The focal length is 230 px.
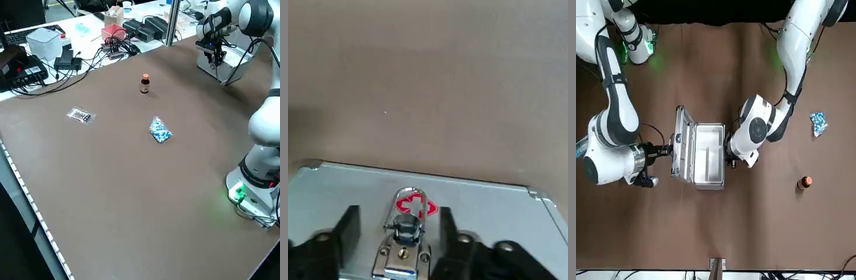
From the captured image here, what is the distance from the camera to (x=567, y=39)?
6.99 inches

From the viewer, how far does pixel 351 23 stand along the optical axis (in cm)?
18.0

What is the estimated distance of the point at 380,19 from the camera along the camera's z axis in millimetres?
178

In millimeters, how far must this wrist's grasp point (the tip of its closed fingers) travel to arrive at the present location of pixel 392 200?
27

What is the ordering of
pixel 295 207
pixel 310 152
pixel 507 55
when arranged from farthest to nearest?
pixel 310 152, pixel 507 55, pixel 295 207

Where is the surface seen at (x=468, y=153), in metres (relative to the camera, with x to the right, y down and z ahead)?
(0.039, 0.013, 0.221)

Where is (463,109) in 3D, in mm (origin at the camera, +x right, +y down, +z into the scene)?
(31, -27, 204)

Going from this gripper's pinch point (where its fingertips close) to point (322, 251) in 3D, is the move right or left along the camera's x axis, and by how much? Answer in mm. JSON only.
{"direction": "left", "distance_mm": 25}

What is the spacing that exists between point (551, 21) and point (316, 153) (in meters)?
0.240

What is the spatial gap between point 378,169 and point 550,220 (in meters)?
0.158

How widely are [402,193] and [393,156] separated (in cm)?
5.2

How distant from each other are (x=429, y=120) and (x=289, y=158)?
0.524 feet

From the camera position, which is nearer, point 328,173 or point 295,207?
point 295,207

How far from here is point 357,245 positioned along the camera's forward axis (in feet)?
0.446

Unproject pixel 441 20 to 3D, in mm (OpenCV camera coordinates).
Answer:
(10, -93, 176)

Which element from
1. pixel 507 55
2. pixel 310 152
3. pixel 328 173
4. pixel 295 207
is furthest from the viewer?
pixel 310 152

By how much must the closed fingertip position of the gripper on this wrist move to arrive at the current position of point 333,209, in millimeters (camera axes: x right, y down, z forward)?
(-52, 0, 11)

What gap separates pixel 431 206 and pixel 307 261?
112 mm

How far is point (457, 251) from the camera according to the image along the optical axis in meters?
0.095

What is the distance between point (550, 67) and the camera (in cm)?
18.6

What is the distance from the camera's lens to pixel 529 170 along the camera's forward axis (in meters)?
0.225

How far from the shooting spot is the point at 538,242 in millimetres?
162

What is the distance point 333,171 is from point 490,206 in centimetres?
14.6

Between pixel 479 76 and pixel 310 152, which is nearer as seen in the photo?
pixel 479 76

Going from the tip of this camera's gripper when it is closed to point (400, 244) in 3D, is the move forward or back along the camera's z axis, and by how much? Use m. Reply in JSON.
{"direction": "back", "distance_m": 0.022}

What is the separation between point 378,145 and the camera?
0.223 metres

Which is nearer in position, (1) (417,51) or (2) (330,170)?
(1) (417,51)
